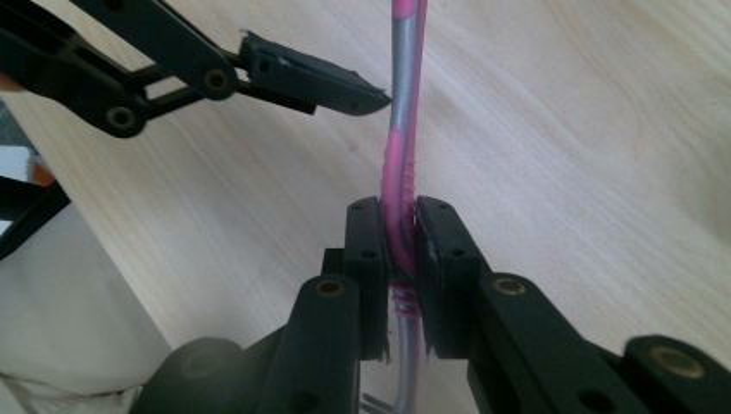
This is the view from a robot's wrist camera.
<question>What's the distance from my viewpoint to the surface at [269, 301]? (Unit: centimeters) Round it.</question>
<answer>20 cm</answer>
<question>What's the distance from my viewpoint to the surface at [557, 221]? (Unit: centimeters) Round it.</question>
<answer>17 cm</answer>
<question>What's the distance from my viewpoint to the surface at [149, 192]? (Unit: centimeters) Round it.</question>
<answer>22 cm</answer>
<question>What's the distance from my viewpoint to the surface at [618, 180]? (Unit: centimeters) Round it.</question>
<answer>17 cm</answer>
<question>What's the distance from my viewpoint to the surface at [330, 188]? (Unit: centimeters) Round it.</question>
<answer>20 cm</answer>
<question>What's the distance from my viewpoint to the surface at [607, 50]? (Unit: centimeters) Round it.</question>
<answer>17 cm</answer>
